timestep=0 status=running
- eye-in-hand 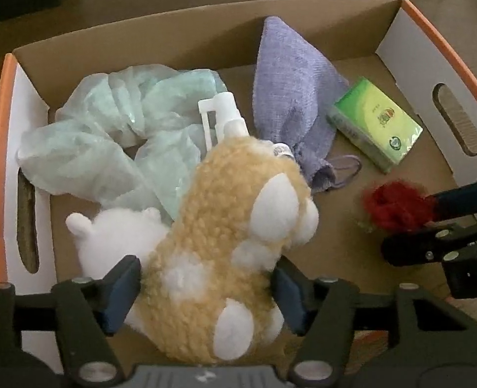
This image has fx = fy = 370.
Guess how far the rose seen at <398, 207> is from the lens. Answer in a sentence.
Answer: Seen from the camera, the rose seen at <398, 207> lies at a depth of 20.6 centimetres.
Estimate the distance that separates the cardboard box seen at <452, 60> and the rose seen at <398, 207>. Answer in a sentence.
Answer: The actual distance between the cardboard box seen at <452, 60> and the rose seen at <398, 207> is close to 14.4 centimetres.
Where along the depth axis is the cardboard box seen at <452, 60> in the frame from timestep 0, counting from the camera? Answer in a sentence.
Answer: Relative to the camera, the cardboard box seen at <452, 60> in the frame from timestep 0 sits at a depth of 24.8 centimetres.
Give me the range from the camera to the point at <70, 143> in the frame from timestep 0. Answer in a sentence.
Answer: Along the camera's viewing axis, the point at <70, 143> in the frame from timestep 0 is 20.7 centimetres out.
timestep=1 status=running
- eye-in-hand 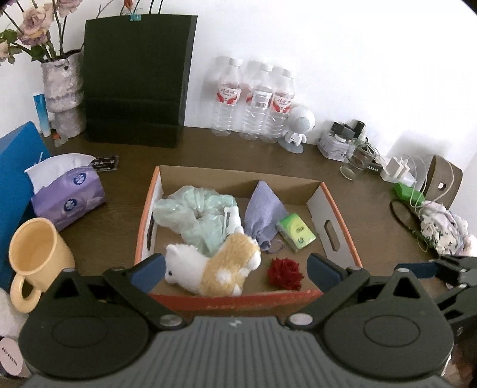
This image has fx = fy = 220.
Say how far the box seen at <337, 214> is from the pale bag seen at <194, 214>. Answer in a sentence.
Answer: Measured point to point, the box seen at <337, 214> and the pale bag seen at <194, 214> are 25.8 centimetres apart.
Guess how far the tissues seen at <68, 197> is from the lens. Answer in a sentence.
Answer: From where the picture was taken, the tissues seen at <68, 197> are about 29.7 centimetres away.
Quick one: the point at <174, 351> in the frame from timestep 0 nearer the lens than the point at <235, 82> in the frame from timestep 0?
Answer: Yep.
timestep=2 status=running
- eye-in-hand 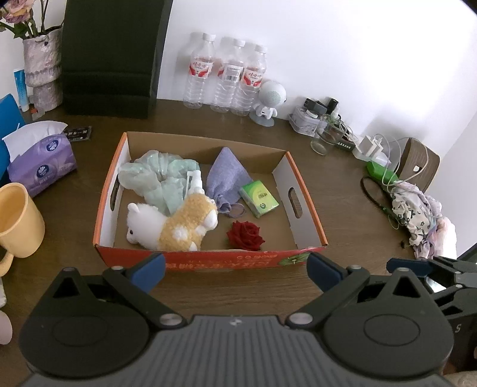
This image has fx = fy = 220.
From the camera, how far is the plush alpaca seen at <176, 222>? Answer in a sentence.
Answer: Relative to the camera, the plush alpaca seen at <176, 222> sits at a depth of 28.9 centimetres.
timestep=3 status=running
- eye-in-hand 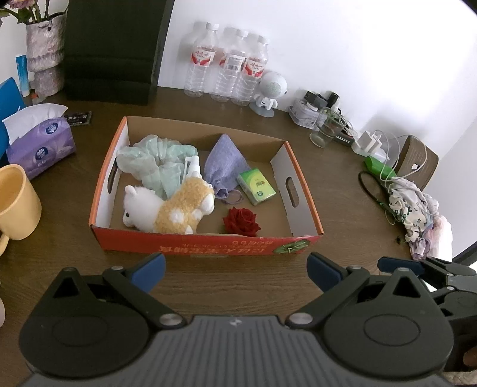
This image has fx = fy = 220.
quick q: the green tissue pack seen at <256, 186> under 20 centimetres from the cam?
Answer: Nope.
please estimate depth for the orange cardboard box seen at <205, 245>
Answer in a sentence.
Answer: The range from the camera to the orange cardboard box seen at <205, 245> is 29.3 centimetres.
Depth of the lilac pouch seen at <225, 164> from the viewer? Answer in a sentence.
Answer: The range from the camera to the lilac pouch seen at <225, 164> is 39.0 centimetres.
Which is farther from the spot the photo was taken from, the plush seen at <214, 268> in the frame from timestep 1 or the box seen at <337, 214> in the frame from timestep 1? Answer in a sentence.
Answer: Of the plush seen at <214, 268> in the frame from timestep 1 and the box seen at <337, 214> in the frame from timestep 1, the one sitting further away is the box.
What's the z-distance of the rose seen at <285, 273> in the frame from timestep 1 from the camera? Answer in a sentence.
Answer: The photo places the rose seen at <285, 273> in the frame from timestep 1 at a depth of 32.5 centimetres.
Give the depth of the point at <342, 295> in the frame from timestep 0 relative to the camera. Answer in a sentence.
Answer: By my estimate, the point at <342, 295> in the frame from timestep 0 is 9.6 centimetres from the camera.
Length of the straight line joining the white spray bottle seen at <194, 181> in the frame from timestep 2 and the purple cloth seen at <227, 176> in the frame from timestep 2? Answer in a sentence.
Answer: From the white spray bottle seen at <194, 181> in the frame from timestep 2 to the purple cloth seen at <227, 176> in the frame from timestep 2 it is 6.1 centimetres.
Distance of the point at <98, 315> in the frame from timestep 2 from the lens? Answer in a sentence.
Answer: From where the picture was taken, the point at <98, 315> in the frame from timestep 2 is about 5.4 centimetres away.
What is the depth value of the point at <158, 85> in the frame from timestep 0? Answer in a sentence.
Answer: Seen from the camera, the point at <158, 85> in the frame from timestep 0 lies at a depth of 23.4 centimetres.
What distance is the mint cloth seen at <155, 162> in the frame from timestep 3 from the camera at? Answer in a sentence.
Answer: The camera is separated from the mint cloth seen at <155, 162> in the frame from timestep 3 by 34.5 centimetres.
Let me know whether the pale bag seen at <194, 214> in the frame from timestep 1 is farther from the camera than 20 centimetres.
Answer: Yep.
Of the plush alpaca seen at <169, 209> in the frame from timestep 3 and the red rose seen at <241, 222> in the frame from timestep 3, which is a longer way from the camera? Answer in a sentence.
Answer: When the plush alpaca seen at <169, 209> in the frame from timestep 3 and the red rose seen at <241, 222> in the frame from timestep 3 are compared by camera distance, the farther is the red rose.
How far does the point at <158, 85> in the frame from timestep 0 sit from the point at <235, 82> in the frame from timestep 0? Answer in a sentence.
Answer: Going straight from the point at <235, 82> in the frame from timestep 0 to the point at <158, 85> in the frame from timestep 0 covers 8.2 centimetres.
